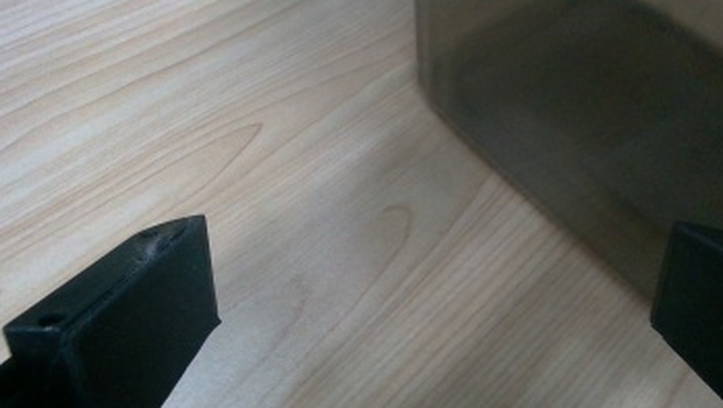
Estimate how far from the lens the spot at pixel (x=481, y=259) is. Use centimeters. About 14cm.
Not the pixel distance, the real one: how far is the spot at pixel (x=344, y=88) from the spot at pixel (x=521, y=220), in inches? Around 3in, point to point.
